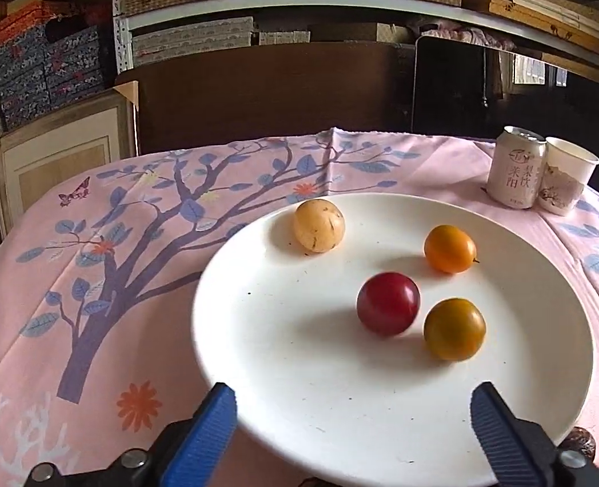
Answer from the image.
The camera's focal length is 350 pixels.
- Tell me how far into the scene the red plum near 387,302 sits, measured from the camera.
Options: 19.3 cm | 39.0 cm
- 19.3 cm
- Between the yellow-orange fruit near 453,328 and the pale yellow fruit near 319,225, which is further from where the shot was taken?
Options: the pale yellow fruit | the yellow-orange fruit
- the pale yellow fruit
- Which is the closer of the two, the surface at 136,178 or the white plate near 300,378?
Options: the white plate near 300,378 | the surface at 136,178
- the white plate near 300,378
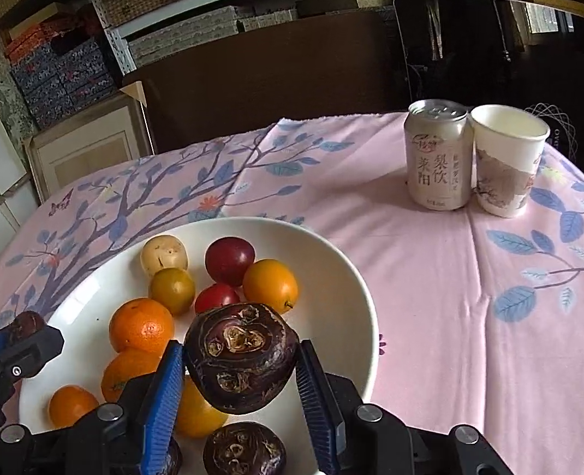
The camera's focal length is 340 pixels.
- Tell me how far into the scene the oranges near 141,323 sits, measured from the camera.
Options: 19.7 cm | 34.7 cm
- 19.7 cm
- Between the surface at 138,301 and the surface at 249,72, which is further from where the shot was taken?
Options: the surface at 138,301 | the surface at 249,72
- the surface at 249,72
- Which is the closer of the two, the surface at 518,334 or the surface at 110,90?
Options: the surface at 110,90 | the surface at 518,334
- the surface at 518,334
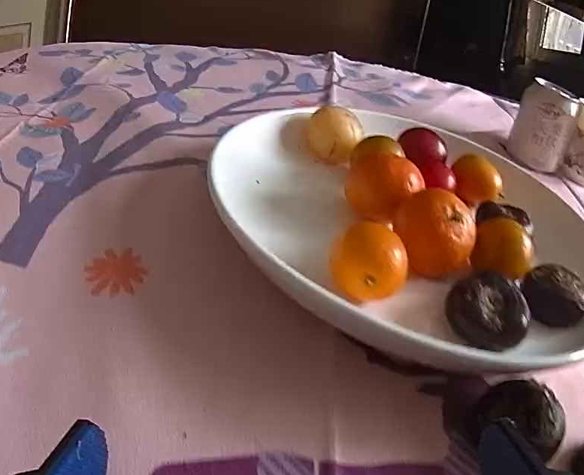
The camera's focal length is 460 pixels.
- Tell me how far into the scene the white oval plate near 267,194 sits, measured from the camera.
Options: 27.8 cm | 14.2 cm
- 27.8 cm
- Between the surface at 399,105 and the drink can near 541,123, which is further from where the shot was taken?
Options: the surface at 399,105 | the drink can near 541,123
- the surface at 399,105
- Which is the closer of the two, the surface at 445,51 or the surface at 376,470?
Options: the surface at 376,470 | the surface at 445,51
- the surface at 376,470
